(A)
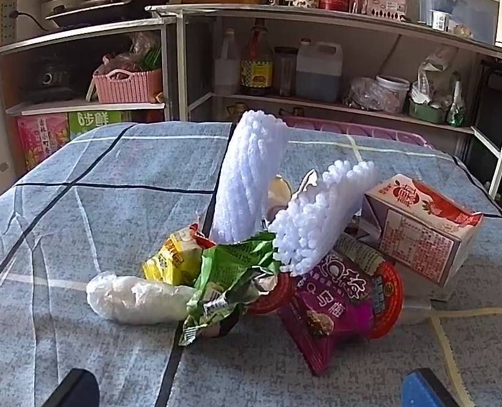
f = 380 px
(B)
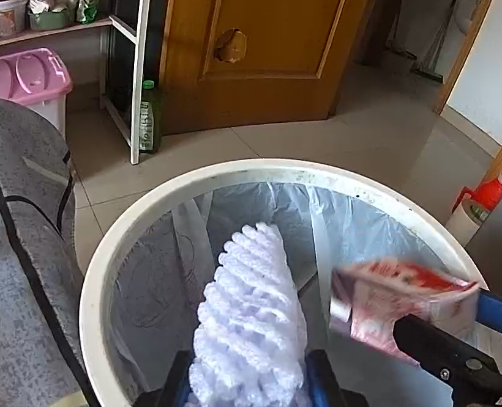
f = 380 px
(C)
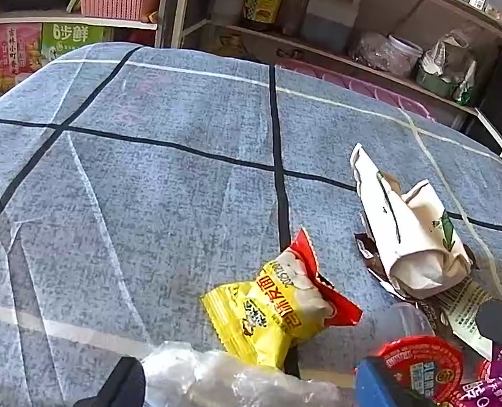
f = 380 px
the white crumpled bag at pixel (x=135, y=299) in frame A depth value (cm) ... 20.4
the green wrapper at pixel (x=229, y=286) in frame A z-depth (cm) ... 19.3
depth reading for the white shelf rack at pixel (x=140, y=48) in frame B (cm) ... 86.5
